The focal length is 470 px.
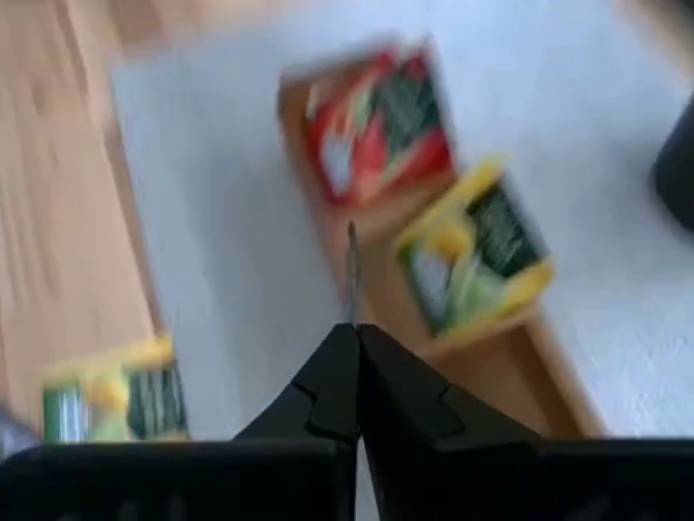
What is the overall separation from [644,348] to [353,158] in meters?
0.18

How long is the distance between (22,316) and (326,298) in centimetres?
18.4

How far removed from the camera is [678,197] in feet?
0.87

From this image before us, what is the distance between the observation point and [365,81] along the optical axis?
0.811ft

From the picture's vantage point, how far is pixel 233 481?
34 millimetres

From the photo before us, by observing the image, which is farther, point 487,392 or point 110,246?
point 110,246

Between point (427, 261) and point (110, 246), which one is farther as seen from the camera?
point (110, 246)

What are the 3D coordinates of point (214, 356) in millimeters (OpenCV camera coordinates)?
(-74, 53, 255)

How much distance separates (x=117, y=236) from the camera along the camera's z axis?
0.29m

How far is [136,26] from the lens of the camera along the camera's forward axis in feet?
1.19

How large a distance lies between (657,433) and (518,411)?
0.226ft

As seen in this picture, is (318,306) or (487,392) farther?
(318,306)

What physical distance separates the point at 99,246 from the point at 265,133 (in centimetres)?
13.1

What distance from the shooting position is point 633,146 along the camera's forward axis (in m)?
0.30

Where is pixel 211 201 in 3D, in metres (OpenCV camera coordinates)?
(-0.087, -0.038, 0.294)

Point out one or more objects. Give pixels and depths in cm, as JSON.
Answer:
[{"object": "yellow-green sachet", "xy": [474, 258], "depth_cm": 22.4}]

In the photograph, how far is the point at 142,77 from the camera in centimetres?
34.0

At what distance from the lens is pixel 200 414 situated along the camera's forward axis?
0.24 m
